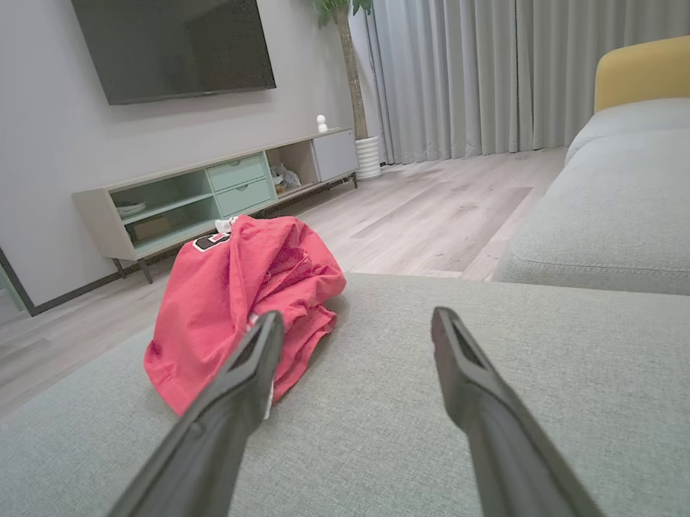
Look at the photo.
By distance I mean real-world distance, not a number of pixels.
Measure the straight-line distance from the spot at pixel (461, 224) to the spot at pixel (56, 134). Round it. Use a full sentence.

The actual distance between the spot at pixel (461, 224) and the spot at pixel (56, 134) is close to 1.99 metres.

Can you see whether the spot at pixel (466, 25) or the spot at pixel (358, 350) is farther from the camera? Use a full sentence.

Of the two, the spot at pixel (466, 25) and the spot at pixel (358, 350), the farther is the spot at pixel (466, 25).

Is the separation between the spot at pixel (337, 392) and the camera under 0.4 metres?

yes

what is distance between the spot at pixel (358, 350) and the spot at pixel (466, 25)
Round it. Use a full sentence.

From the spot at pixel (358, 350) to the spot at pixel (466, 25) it is 3.72 metres.

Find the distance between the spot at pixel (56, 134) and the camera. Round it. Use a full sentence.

Judging by eye, the spot at pixel (56, 134) is 1.81 metres from the camera.

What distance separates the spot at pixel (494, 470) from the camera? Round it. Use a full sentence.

Along the camera's viewing axis, the spot at pixel (494, 470) is 0.06 metres out.

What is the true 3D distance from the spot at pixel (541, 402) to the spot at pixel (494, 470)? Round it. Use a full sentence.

The 3D distance between the spot at pixel (541, 402) and the spot at pixel (494, 470) comes to 0.20 metres.

